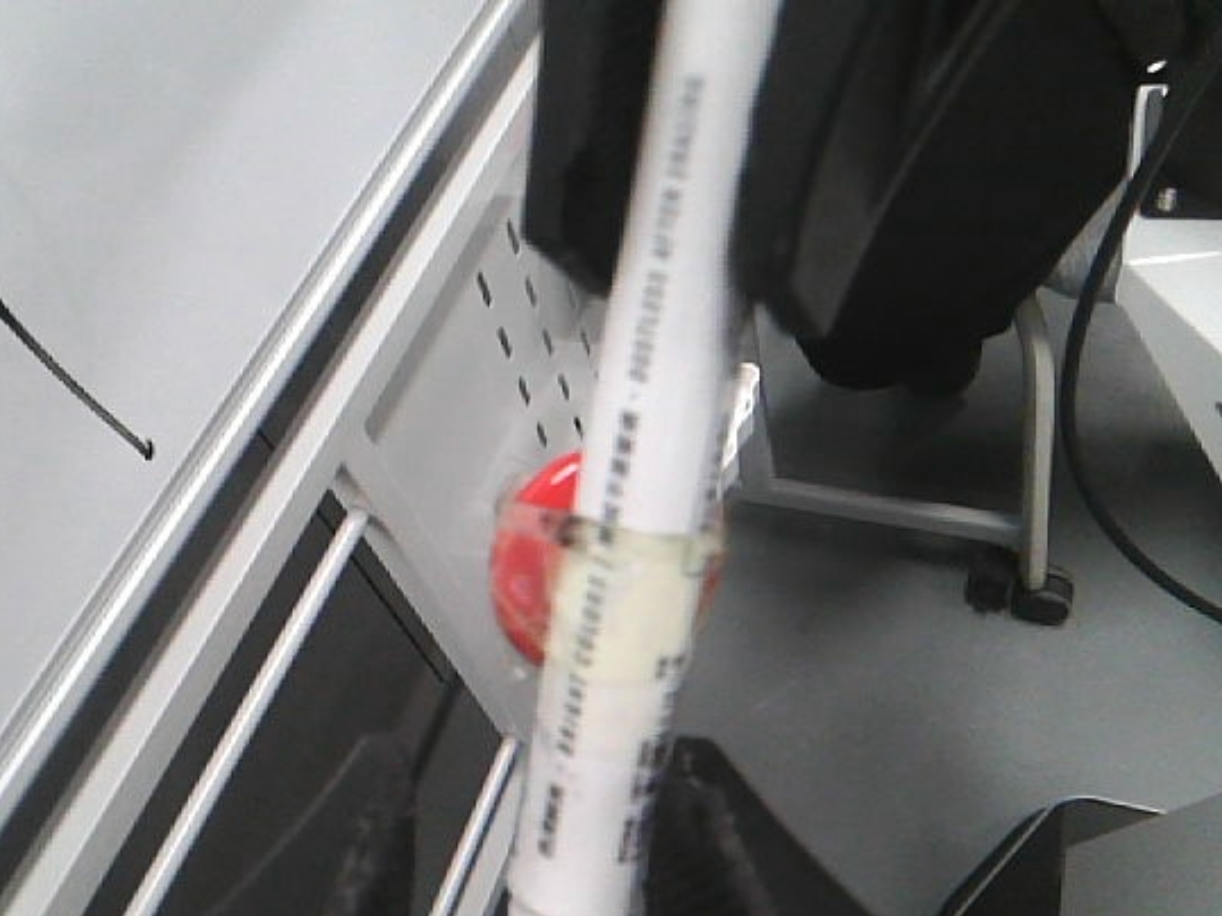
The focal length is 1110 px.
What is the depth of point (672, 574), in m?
0.098
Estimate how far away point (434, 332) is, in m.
0.538
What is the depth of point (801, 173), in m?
0.092
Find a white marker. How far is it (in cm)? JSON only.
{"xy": [631, 579], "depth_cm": 9.7}
